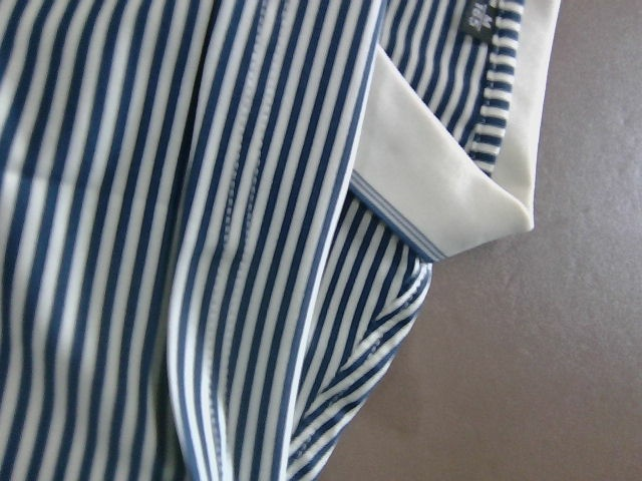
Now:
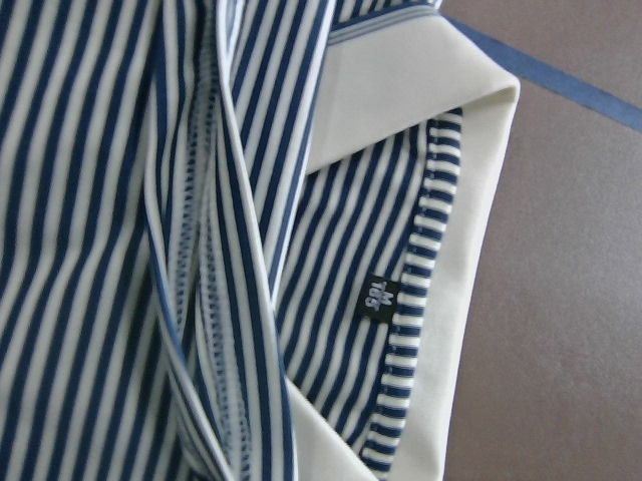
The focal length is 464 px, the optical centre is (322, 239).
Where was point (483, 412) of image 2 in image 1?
[563, 153]
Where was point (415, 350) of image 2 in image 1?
[512, 68]
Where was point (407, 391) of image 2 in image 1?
[506, 103]
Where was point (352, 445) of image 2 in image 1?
[464, 149]
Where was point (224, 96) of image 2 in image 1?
out of view
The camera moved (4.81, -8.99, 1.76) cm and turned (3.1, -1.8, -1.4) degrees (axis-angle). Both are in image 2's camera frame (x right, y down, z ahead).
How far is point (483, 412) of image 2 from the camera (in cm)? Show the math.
In image 1: (563, 153)
Lens distortion: small
Without the rotation = (563, 153) rotated by (-3.1, 1.8, 1.4) degrees = (581, 184)
Parallax in y = 184 - 412 = -228 px
Pixels from centre = 184 - 239 = -55 px
Depth = (focal length × move down - pixels from centre × move ahead) / parallax = (464 × (-8.99) - (-55) × 1.76) / (-228) = (-4171.36 - (-96.8)) / (-228) = -4074.56 / (-228) = 17.9 cm
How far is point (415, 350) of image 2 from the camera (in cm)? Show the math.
In image 1: (512, 68)
Lens distortion: small
Without the rotation = (512, 68) rotated by (-3.1, 1.8, 1.4) degrees = (529, 99)
Parallax in y = 99 - 350 = -251 px
Pixels from centre = 99 - 239 = -140 px
Depth = (focal length × move down - pixels from centre × move ahead) / parallax = (464 × (-8.99) - (-140) × 1.76) / (-251) = (-4171.36 - (-246.4)) / (-251) = -3924.96 / (-251) = 15.6 cm
